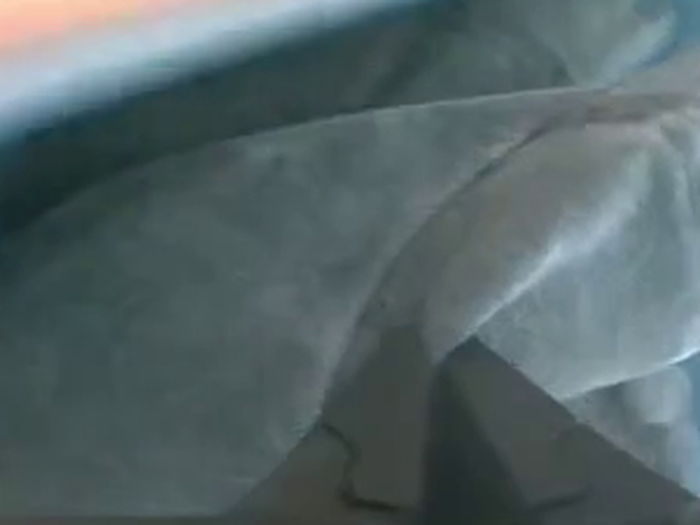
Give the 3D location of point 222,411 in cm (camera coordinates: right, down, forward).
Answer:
(-1.8, 2.1, 11.1)

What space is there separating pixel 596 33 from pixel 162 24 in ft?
0.391

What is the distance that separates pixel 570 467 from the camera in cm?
6.6

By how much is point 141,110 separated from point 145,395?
0.097m

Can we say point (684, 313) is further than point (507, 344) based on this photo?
Yes

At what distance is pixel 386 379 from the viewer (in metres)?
0.086

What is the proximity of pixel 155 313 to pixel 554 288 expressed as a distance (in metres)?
0.063

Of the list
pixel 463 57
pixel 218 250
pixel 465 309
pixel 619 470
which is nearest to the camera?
pixel 619 470

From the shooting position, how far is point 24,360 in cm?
12.1

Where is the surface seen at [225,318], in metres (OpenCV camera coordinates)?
(-0.020, 0.009, 0.120)

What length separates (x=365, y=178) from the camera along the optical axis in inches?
5.35

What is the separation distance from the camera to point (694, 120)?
0.134 m

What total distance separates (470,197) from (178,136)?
0.307 ft

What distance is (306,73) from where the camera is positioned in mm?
203

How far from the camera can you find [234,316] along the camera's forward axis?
120 mm

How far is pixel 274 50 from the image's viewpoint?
20.3 centimetres

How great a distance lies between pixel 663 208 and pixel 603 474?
0.077 metres

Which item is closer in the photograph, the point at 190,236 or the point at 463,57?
the point at 190,236

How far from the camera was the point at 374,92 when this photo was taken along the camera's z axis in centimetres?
20.5

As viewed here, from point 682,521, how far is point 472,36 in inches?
7.39

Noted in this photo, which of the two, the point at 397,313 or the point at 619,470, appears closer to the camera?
the point at 619,470

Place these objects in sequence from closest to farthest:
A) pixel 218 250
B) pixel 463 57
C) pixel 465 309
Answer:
pixel 465 309, pixel 218 250, pixel 463 57

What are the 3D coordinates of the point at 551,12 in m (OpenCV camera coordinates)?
(0.057, -0.071, 0.211)
